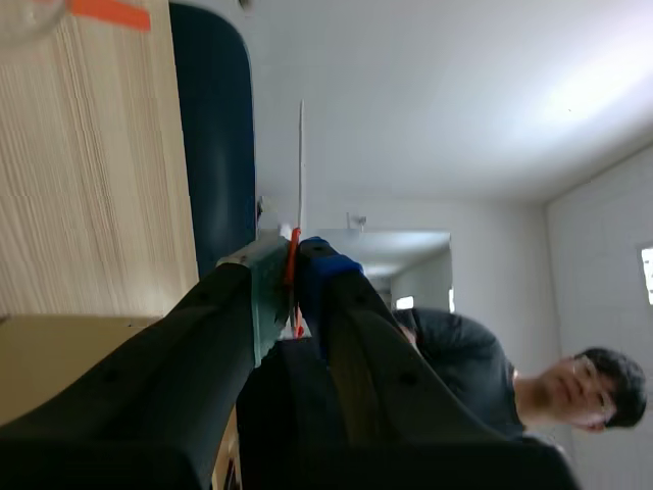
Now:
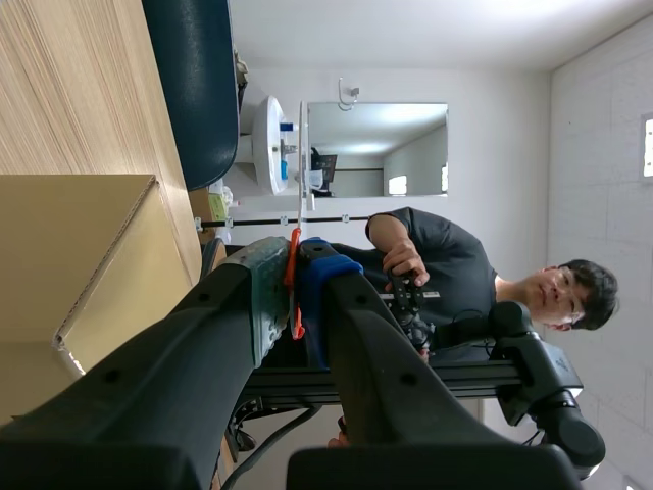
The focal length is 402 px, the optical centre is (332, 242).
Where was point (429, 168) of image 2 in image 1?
[435, 290]
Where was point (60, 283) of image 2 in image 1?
hidden
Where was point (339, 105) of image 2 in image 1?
[347, 231]
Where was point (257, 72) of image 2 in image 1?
[273, 200]
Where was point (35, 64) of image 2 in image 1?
[101, 218]
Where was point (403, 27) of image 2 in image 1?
[407, 165]
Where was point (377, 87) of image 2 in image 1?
[383, 215]
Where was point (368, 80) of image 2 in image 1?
[378, 211]
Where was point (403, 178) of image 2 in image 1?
[410, 298]
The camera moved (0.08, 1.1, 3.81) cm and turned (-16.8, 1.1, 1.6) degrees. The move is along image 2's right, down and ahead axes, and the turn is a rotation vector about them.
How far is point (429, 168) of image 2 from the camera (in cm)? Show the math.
Same point in image 1: (435, 290)
Lens distortion: small
Without the rotation = (435, 290) rotated by (16.8, -1.1, -1.6) degrees = (427, 168)
Parallax in x = 427 - 429 = -2 px, too small to triangulate
Estimated depth ≈ 279.2 cm
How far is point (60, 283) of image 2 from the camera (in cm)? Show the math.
Same point in image 1: hidden, so can't triangulate
Estimated depth ≈ 13.3 cm
